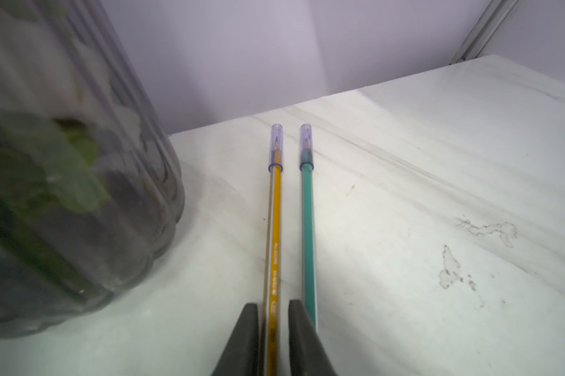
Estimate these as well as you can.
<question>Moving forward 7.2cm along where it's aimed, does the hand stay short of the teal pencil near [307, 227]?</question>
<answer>no</answer>
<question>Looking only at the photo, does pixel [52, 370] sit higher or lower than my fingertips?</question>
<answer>lower</answer>
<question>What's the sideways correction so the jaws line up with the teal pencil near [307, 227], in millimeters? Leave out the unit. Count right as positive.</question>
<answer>21</answer>
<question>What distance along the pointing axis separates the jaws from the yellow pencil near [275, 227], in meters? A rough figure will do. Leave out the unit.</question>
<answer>0.05</answer>
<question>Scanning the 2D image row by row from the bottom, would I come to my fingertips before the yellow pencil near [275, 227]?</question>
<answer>yes</answer>
